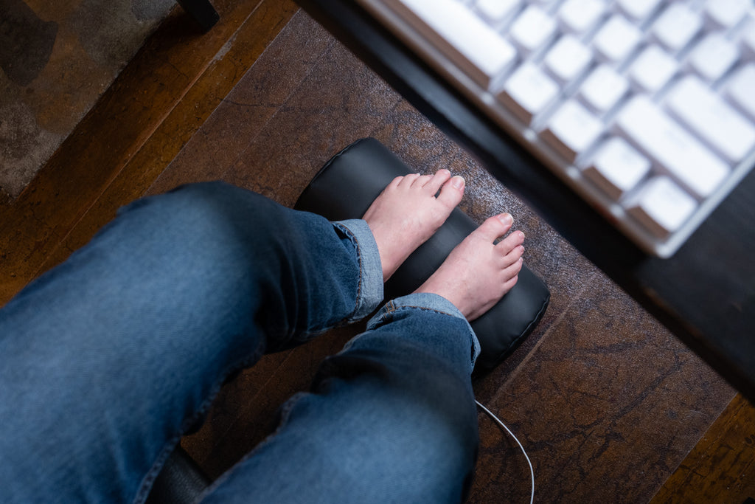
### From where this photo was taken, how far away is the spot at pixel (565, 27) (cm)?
62.6 centimetres

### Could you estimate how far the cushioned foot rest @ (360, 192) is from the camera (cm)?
100.9 centimetres

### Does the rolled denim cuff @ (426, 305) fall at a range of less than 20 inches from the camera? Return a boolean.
False

